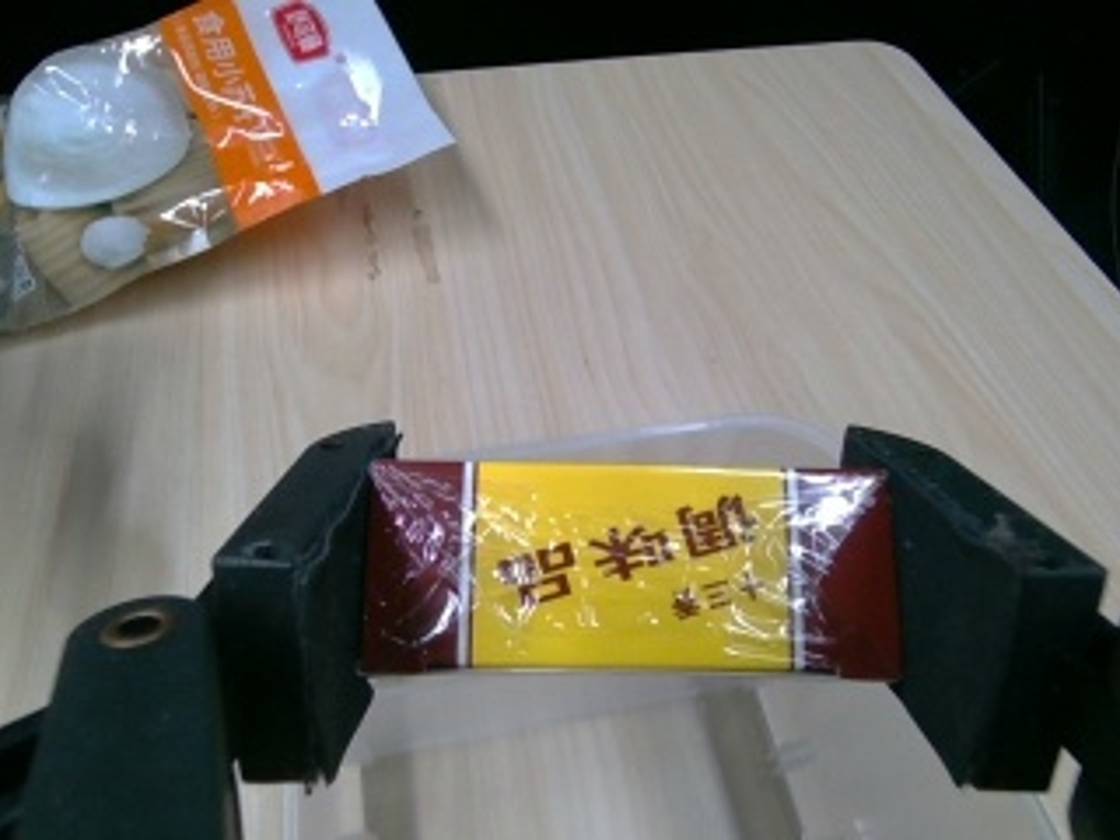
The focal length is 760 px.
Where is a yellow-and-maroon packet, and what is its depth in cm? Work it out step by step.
Position in the image: (561, 568)
Edge pixels: (369, 566), (894, 570)
Size in pixels = √((894 − 369)² + (570 − 566)²) = 525 px
Physical size ≈ 5.7 cm
Depth = focal length × physical size / size in pixels = 760 × 5.7 / 525 = 8.3 cm
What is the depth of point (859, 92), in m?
0.431
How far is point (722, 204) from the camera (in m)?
0.370
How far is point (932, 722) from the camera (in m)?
0.078
